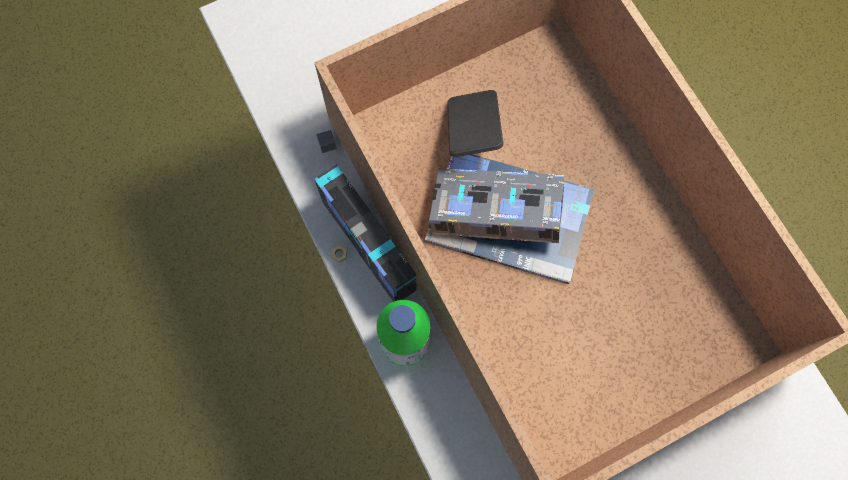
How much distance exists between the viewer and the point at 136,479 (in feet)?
6.177

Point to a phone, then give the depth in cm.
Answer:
[474, 123], 110.0 cm

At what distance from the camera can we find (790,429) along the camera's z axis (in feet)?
3.439

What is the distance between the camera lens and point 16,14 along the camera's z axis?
222.6cm

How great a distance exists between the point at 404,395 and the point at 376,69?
0.437m

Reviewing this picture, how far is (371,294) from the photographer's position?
109.6 centimetres

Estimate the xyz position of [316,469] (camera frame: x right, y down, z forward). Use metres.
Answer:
(-0.254, 0.541, 1.891)

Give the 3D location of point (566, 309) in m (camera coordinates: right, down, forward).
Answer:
(0.194, 0.094, 1.089)

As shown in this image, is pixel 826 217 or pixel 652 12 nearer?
pixel 826 217

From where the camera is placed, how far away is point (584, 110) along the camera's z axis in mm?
1171

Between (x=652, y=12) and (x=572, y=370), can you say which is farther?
(x=652, y=12)

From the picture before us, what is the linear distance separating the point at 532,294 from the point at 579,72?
0.346 m

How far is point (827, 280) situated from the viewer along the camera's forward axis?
6.635 ft

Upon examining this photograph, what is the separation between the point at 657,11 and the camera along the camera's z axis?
88.01 inches

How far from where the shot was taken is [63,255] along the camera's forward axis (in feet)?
6.672

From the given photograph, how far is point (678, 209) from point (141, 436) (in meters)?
1.391

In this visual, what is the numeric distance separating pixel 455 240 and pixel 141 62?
1.438m

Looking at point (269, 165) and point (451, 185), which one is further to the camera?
point (269, 165)
